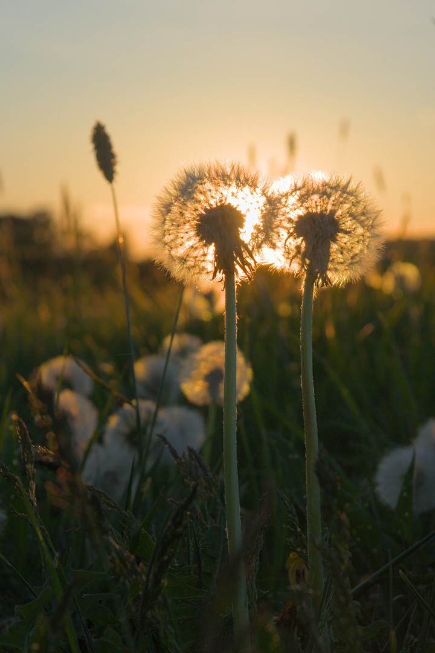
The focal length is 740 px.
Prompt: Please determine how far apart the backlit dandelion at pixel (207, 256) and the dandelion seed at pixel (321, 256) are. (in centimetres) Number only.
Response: 4.9

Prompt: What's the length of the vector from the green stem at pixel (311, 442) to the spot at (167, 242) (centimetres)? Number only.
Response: 10.9

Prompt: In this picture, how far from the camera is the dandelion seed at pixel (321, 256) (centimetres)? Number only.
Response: 30.4

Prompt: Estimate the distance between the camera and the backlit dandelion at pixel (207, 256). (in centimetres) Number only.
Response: 31.9

